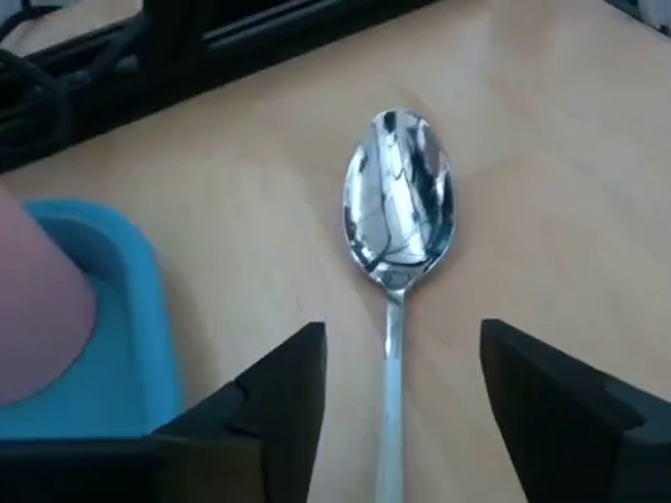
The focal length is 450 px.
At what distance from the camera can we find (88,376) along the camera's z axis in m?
0.156

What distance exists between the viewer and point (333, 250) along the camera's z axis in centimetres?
16.5

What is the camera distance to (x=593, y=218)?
15.0 cm

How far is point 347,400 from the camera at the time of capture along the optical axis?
0.438ft

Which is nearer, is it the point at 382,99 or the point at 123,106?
the point at 382,99

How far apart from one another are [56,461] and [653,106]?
215mm

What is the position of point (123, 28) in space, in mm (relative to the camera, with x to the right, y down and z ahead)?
(-106, -112, 232)

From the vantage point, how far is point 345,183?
17.2 centimetres

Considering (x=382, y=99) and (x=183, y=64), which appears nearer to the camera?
(x=382, y=99)

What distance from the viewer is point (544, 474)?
7.5 centimetres

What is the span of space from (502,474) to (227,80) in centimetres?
21.8

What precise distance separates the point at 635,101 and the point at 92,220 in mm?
218

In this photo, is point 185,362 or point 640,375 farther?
point 185,362

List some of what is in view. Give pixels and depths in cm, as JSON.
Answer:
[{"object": "spoon", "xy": [397, 210], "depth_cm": 15.5}]

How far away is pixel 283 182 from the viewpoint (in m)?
0.191

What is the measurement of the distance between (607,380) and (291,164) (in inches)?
6.00

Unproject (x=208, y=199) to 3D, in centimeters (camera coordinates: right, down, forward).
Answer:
(-5.3, -2.2, 19.4)

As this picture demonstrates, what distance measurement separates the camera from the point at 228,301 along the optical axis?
16.3cm
